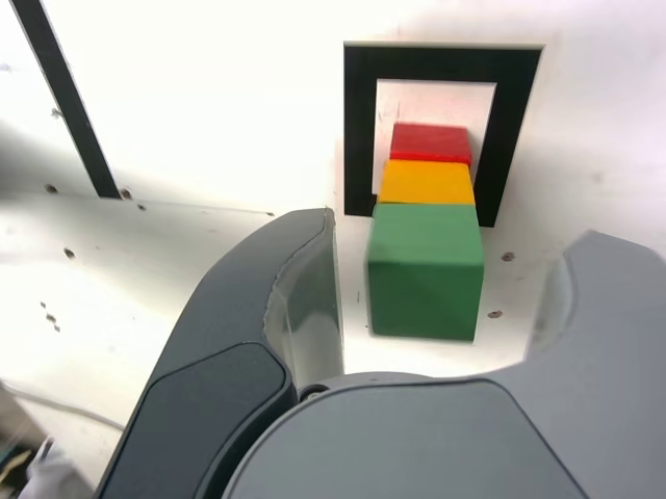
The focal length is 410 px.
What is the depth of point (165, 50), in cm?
22.9
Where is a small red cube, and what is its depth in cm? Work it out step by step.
Location: (419, 142)
Opposite edges: (391, 140), (469, 146)
Span in the image = √((469 − 391)² + (146 − 140)²) = 78 px
Physical span ≈ 3.9 cm
Depth = focal length × physical span / span in the image = 410 × 3.9 / 78 = 20.5 cm
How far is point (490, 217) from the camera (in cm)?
25.5
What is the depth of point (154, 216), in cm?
30.9
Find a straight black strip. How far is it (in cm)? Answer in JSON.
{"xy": [88, 142], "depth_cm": 27.8}
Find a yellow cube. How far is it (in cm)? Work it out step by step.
Location: (417, 182)
Opposite edges: (382, 181), (471, 182)
Span in the image = √((471 − 382)² + (182 − 181)²) = 89 px
Physical span ≈ 3.8 cm
Depth = focal length × physical span / span in the image = 410 × 3.8 / 89 = 17.5 cm
